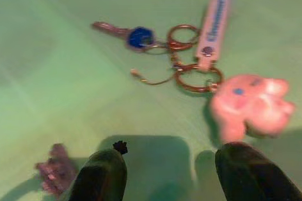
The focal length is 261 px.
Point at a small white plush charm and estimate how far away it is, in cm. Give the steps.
Position in the image: (254, 104)
Endpoints: (212, 112), (284, 100)
Size in the image = √((284 - 212)² + (112 - 100)²) = 73 px
True size ≈ 3.6 cm
Distance from the camera = focal length × true size / size in the image = 261 × 3.6 / 73 = 12.9 cm
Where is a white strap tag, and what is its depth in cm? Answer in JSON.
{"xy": [213, 25], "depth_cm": 17.2}
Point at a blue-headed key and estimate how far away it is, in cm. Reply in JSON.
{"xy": [131, 36], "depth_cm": 17.4}
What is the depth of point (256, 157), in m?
0.084
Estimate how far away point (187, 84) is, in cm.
16.2
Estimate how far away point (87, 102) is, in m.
0.160
